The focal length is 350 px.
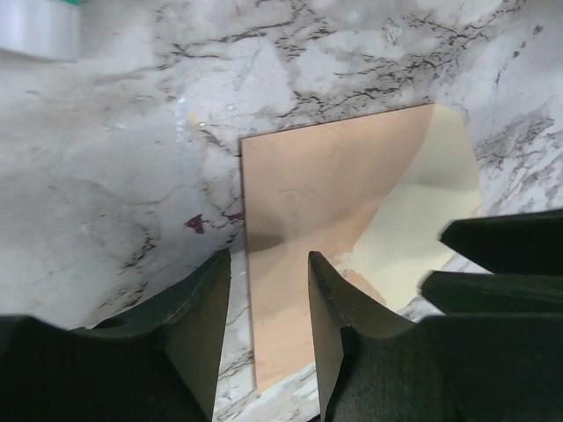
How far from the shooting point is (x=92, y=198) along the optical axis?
0.112 meters

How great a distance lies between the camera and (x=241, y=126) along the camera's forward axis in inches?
5.07

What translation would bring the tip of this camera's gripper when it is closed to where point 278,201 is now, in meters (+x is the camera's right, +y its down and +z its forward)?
(0.004, -0.025, 0.004)

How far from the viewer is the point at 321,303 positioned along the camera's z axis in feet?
0.313

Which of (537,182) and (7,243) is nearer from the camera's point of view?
(7,243)

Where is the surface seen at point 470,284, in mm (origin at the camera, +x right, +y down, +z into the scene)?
(68, 25, 126)

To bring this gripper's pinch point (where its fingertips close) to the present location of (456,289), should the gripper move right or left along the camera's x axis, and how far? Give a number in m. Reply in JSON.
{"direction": "right", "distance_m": 0.071}

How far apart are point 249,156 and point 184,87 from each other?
35 mm

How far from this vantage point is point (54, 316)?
123 mm

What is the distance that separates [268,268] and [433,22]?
0.453ft

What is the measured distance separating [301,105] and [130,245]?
0.085 metres

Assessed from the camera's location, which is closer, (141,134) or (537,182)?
(141,134)

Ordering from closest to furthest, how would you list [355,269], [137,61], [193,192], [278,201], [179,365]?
[179,365] < [137,61] < [193,192] < [278,201] < [355,269]

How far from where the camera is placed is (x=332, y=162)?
160 millimetres

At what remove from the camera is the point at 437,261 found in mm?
265

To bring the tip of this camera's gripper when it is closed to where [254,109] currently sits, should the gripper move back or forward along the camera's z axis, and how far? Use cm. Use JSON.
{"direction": "back", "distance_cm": 2.1}

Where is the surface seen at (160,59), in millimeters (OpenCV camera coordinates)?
(-38, -48, 104)

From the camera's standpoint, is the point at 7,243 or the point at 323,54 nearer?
the point at 7,243

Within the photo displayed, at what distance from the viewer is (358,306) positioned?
0.086m

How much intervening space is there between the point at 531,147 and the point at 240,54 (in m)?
0.261

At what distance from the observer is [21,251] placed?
0.108 m

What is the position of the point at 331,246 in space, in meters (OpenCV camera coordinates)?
(0.025, 0.017, 0.188)

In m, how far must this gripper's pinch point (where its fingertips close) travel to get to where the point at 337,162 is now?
0.055

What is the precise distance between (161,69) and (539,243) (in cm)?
16.7

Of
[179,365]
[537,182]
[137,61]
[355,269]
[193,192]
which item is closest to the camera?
[179,365]

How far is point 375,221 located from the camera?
0.656ft
